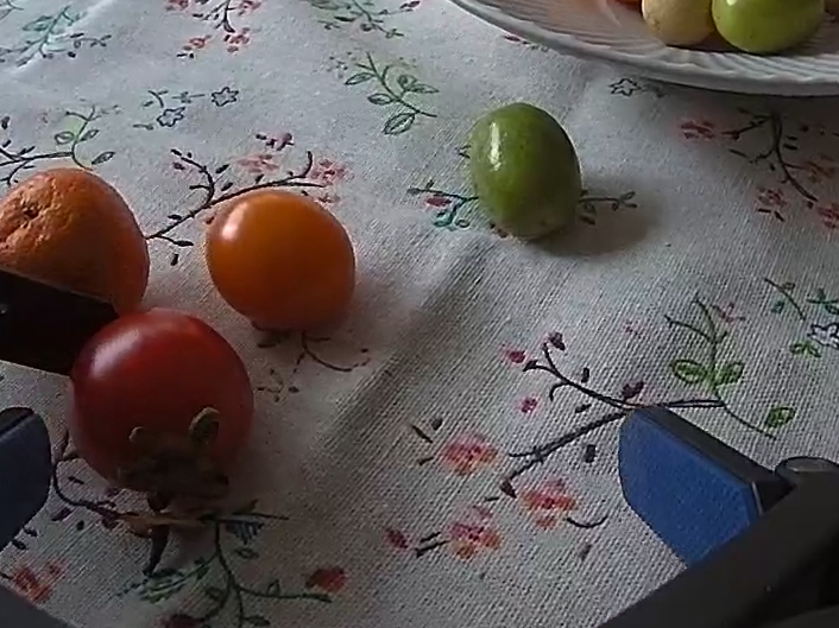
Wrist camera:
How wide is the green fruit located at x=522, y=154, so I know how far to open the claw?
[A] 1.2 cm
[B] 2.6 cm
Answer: B
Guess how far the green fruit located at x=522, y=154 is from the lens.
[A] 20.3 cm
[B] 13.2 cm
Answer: A
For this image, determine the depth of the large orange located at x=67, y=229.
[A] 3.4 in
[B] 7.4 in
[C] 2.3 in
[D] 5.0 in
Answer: B
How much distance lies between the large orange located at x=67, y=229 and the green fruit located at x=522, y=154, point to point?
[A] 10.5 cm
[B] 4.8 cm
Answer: A
